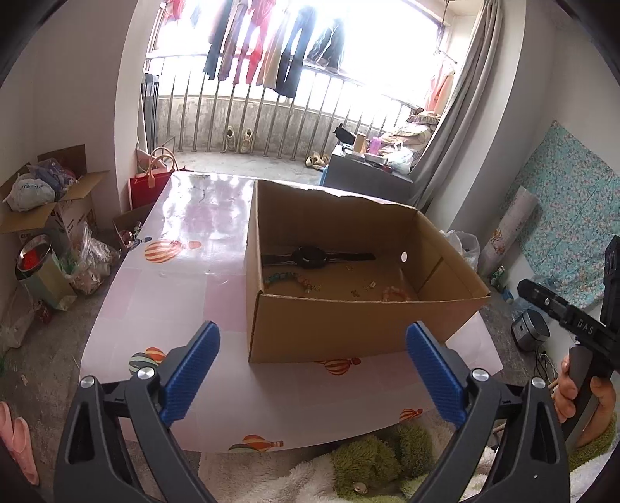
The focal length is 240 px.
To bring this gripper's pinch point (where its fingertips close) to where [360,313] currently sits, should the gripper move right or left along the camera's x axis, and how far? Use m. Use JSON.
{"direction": "right", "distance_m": 0.041}

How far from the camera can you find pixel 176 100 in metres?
1.512

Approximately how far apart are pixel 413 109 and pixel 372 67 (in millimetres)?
641

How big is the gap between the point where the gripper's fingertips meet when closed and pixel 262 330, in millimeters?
72

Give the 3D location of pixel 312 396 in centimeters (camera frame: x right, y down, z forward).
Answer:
(0.2, 13.9, 21.5)

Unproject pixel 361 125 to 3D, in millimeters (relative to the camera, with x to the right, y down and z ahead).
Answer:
(528, -1393, 2136)

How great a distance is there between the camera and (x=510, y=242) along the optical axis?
1299 mm

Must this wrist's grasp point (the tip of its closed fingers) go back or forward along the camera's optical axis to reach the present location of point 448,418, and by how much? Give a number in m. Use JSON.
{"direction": "back", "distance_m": 0.072}

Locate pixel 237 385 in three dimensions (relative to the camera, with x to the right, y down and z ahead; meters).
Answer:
(-0.072, 0.124, 0.204)

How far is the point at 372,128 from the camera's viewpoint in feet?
7.113

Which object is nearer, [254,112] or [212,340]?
[212,340]

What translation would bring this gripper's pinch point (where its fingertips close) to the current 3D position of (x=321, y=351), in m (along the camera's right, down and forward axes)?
(0.011, 0.060, 0.103)

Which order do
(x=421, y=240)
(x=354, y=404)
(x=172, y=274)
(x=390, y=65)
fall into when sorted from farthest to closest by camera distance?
(x=390, y=65)
(x=421, y=240)
(x=172, y=274)
(x=354, y=404)

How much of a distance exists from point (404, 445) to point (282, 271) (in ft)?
0.949

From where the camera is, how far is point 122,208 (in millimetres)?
840

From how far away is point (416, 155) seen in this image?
1568mm

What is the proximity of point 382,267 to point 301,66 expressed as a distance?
1.725m

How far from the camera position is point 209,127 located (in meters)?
1.811

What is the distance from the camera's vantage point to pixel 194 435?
15.2 centimetres

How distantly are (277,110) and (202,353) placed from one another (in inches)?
92.05

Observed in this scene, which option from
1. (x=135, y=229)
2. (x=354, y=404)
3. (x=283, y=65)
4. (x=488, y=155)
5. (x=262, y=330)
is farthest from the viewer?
(x=283, y=65)

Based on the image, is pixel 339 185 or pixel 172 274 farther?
pixel 339 185

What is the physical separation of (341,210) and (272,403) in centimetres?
28.3

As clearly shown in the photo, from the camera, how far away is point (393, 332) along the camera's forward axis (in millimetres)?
233

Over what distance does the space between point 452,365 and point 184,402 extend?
98mm

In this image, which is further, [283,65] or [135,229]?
[283,65]

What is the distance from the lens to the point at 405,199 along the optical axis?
1.495 meters
